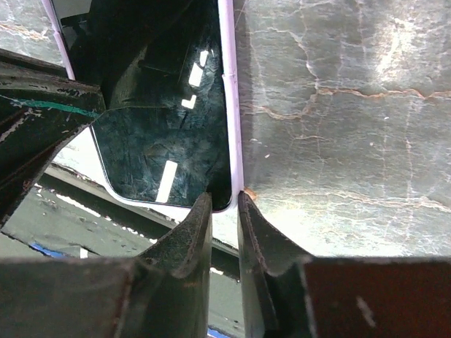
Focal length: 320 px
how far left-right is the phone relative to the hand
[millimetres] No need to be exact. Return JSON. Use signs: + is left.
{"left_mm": 32}

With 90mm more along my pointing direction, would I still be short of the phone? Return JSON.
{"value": false}

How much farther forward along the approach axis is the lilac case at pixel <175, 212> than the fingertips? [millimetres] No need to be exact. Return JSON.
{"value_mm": 11}

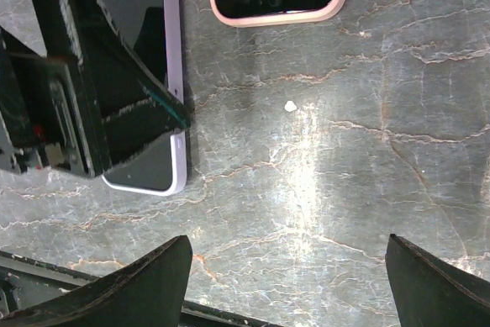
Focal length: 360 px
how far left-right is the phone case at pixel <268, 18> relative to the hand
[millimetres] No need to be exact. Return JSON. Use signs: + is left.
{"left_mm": 10}

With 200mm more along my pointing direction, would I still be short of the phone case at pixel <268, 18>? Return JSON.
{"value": false}

